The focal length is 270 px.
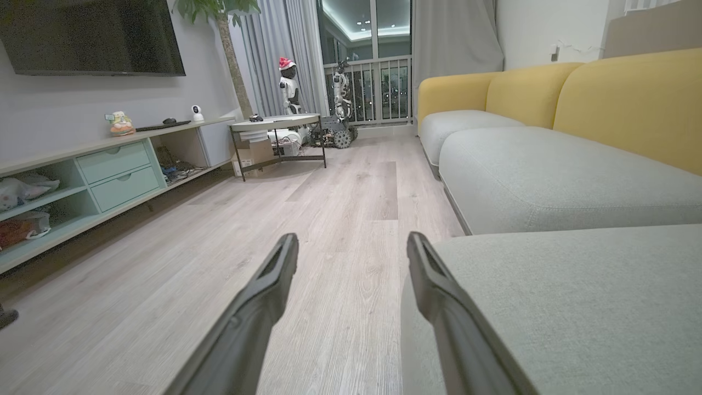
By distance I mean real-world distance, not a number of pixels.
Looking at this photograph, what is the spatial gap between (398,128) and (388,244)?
279.8cm

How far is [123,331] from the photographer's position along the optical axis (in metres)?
0.856

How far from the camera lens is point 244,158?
2.349 m

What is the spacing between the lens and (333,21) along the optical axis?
3.644 meters

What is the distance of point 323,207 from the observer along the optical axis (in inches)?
64.49

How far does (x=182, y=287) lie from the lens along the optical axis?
3.423 feet

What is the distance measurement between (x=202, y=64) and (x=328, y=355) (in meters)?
2.858

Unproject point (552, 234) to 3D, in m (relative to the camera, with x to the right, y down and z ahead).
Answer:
(0.366, 0.068, 0.496)

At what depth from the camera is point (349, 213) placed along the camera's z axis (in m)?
1.510

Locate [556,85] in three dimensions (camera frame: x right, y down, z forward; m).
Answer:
(1.133, -0.616, 1.491)

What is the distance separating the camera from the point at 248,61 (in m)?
3.336

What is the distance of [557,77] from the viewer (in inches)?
58.68

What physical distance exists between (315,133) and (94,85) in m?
2.175

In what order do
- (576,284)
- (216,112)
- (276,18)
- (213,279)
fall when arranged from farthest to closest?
1. (276,18)
2. (216,112)
3. (213,279)
4. (576,284)

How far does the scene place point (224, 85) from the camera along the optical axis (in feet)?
9.429

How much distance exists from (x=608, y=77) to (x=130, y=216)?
2746mm

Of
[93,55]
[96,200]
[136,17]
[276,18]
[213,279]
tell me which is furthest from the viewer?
[276,18]

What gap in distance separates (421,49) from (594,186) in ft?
10.324

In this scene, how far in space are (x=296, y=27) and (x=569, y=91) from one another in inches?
123.41

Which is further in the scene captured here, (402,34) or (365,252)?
(402,34)

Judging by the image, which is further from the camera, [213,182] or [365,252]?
[213,182]

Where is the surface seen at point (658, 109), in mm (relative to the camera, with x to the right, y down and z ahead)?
(1018, -291, 866)

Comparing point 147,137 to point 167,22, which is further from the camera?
point 167,22
